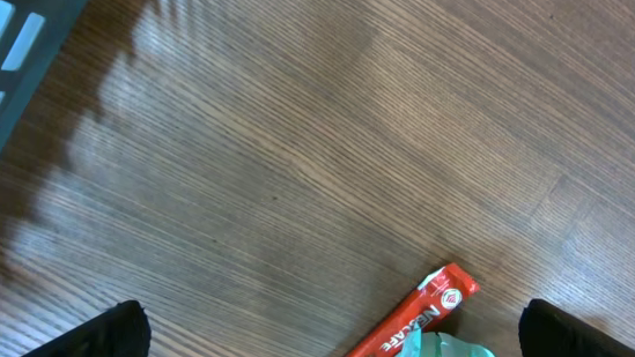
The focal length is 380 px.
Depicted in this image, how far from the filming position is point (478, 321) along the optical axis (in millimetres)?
266

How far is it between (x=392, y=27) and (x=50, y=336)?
283 mm

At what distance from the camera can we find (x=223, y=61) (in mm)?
221

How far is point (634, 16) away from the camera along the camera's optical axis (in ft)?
0.792

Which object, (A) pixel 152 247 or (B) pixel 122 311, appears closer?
(B) pixel 122 311

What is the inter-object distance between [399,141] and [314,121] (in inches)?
2.21

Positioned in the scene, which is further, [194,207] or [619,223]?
[619,223]

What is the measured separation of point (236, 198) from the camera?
0.233m

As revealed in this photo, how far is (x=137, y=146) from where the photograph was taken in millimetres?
223

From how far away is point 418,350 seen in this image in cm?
21.3

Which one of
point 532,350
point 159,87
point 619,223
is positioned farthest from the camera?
point 619,223

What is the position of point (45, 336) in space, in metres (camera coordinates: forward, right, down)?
(0.235, -0.167, 0.098)

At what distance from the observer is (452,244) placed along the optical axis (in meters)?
0.254

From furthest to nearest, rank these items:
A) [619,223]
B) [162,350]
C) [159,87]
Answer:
[619,223]
[162,350]
[159,87]

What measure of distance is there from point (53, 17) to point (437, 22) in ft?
0.658

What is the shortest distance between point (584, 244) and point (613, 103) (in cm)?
10.3

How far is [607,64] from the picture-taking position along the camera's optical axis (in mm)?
245

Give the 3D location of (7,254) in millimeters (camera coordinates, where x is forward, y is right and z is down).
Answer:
(225, -181, 45)

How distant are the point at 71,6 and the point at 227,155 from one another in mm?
104

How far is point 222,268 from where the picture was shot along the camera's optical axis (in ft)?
0.786

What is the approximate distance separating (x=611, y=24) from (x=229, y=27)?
247mm

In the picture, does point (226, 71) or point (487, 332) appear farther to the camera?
point (487, 332)

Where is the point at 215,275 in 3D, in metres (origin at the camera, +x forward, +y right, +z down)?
(0.240, -0.064, 0.062)
